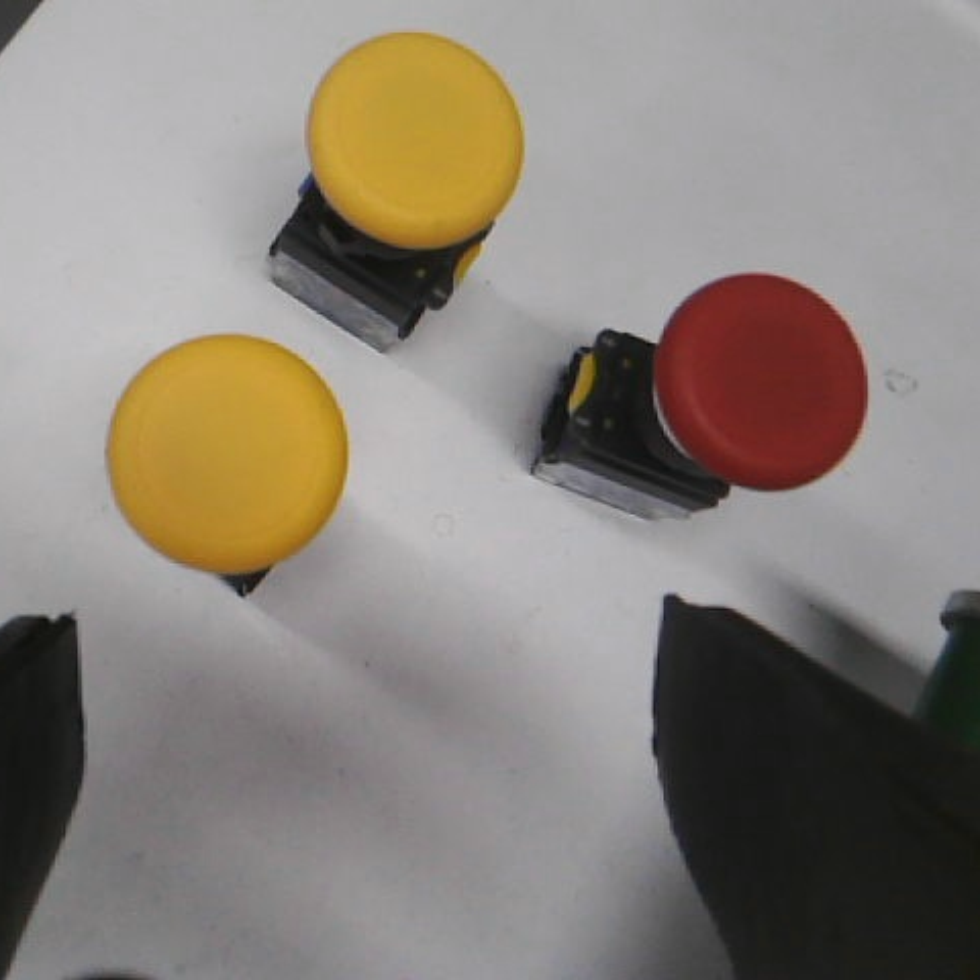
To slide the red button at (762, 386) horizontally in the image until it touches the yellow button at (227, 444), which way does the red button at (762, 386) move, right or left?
left

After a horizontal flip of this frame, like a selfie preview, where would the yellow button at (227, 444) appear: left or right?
right

